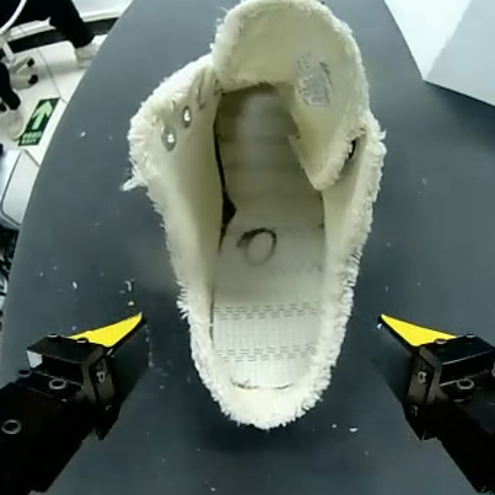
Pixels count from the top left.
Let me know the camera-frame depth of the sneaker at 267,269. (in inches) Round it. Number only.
7
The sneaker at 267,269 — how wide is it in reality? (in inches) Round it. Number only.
4
